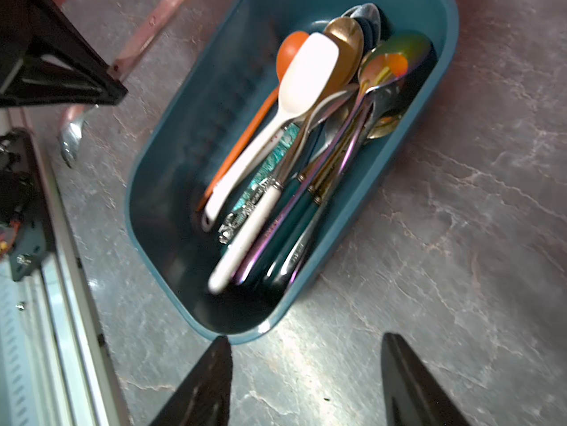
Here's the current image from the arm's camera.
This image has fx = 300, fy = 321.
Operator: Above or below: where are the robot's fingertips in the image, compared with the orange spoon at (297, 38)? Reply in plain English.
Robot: In the image, the robot's fingertips are below the orange spoon at (297, 38).
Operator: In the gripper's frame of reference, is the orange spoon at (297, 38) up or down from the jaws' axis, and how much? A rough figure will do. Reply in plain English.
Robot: The up/down move of the end effector in its own frame that lines it up with the orange spoon at (297, 38) is 8 cm up.
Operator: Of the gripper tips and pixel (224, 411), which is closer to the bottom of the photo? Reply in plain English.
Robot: Pixel (224, 411) is closer to the bottom edge than the gripper tips.
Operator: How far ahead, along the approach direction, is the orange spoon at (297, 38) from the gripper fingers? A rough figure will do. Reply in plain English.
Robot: Ignoring sideways offset, the orange spoon at (297, 38) is ahead of the fingertips along the gripper's axis by 21 cm.
